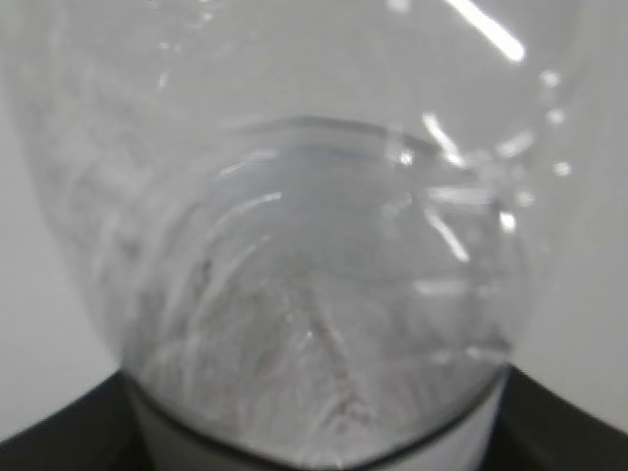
Prompt: Depth of point <4, 413> from the viewer? Use mm.
Response: ~190 mm.

Prompt: I'd like the distance from the camera to point <22, 346>. Use mm.
Response: ~179 mm.

Prompt: I want to know how far point <8, 348> is from point <4, 413>. Use mm.
Response: ~33 mm.

